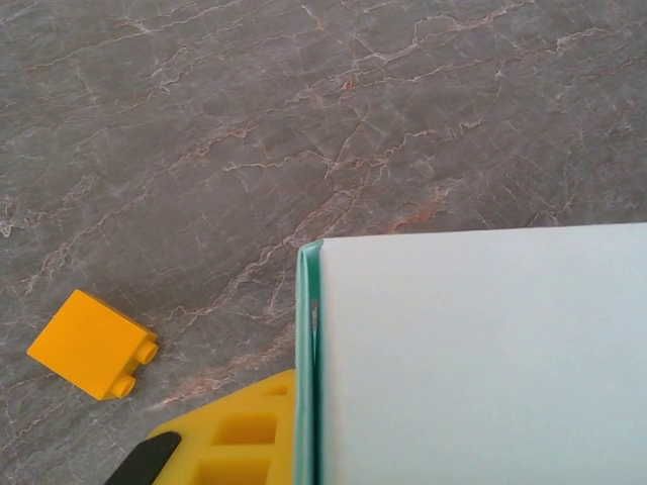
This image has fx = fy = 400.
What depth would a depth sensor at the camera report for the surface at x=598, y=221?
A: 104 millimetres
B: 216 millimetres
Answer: B
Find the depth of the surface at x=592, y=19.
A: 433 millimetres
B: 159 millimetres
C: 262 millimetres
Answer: C
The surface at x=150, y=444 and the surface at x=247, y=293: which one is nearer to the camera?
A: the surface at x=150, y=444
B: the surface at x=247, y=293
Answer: A
